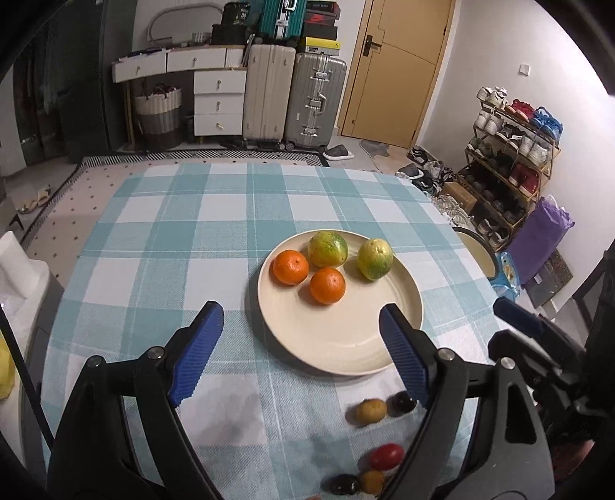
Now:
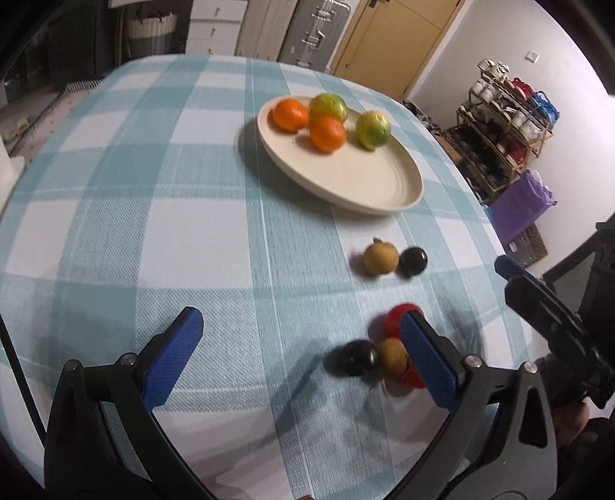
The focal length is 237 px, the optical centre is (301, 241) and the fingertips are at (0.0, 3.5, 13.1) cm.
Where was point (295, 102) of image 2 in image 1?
[293, 253]
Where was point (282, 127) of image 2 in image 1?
[283, 282]
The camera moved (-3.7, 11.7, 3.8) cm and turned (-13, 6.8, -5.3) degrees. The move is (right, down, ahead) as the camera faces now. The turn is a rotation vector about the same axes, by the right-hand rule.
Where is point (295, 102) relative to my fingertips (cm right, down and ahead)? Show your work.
In image 1: (293, 253)
Lens distortion: too large to triangulate
Depth by eye ≈ 25.6 cm
Right of the camera ≈ -0.8 cm
Down from the camera ≈ -17.2 cm
Offset = (right, down, depth) - fingertips = (-0.8, -17.2, 25.6) - (0.0, 3.5, 13.1) = (-0.8, -20.7, 12.5) cm
Between the fingers? no
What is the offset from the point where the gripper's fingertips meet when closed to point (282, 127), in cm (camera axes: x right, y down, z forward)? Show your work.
In image 1: (283, 282)
Lens distortion: too large to triangulate
Depth by eye ≈ 26.2 cm
Right of the camera ≈ -2.3 cm
Down from the camera ≈ -13.8 cm
Offset = (right, down, depth) - fingertips = (-2.3, -13.8, 26.2) - (0.0, 3.5, 13.1) = (-2.3, -17.3, 13.1) cm
Between the fingers? no
